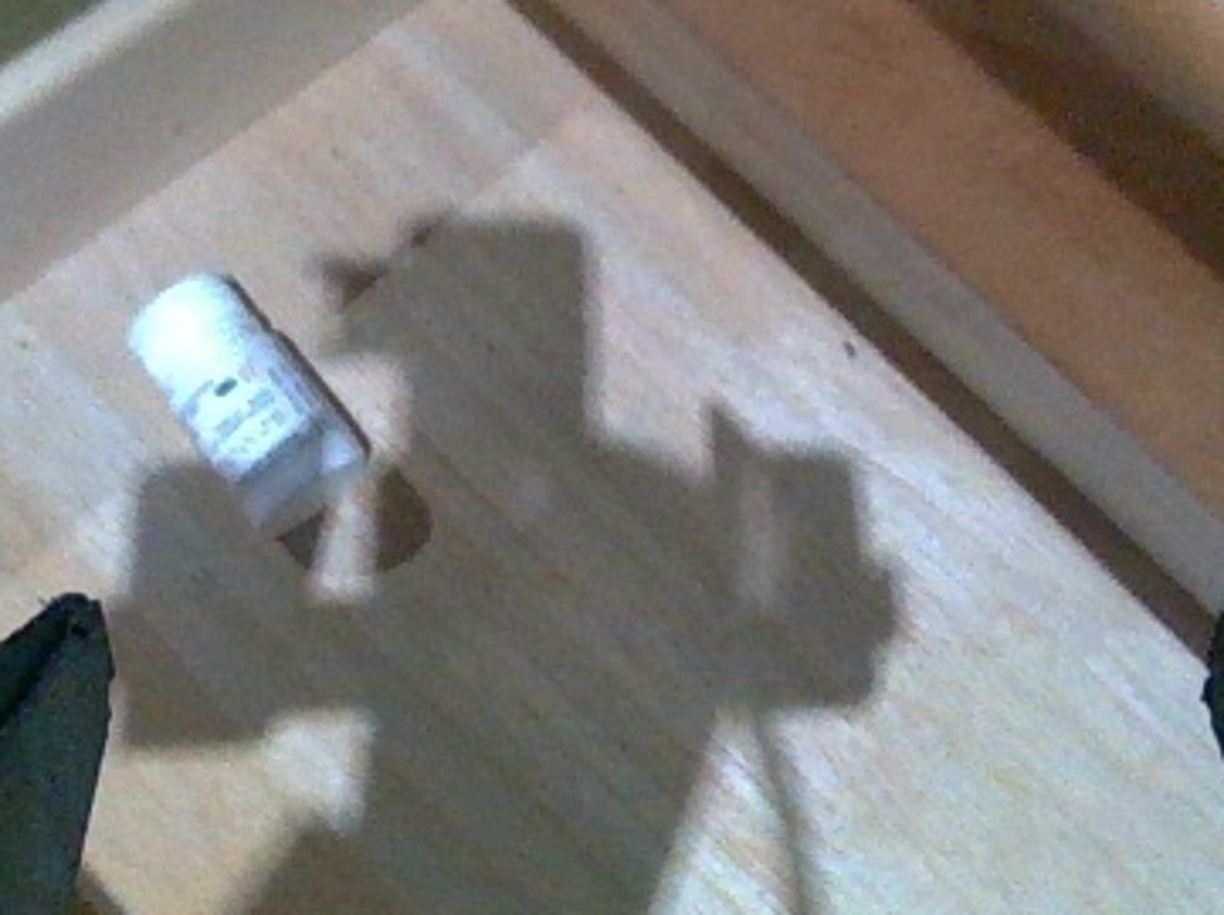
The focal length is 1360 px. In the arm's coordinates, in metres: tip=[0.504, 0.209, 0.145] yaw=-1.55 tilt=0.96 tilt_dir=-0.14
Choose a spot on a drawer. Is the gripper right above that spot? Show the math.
Drawer: pixel (710, 754)
Spot straight below the gripper: (355, 835)
Error right in the image: about 0.075 m
Error up in the image: about 0.018 m
Image right, in the arm's axes = (cos(yaw), sin(yaw)) = (cos(-1.55), sin(-1.55)) = (0.021, -1.000)
Image up, in the arm's axes = (-sin(yaw), cos(yaw)) = (1.000, 0.021)
Move = error right * image right + error up * image up = 0.075 * (0.021, -1.000) + 0.018 * (1.000, 0.021) = (0.020, -0.075) m
New position = tip + move = (0.504, 0.209) + (0.020, -0.075) = (0.524, 0.134) m
Distance to move = sqrt(0.020^2 + (-0.075)^2) = 0.078 m
Lined up (within 0.02 m)? 0.078 >= 0.02, so no
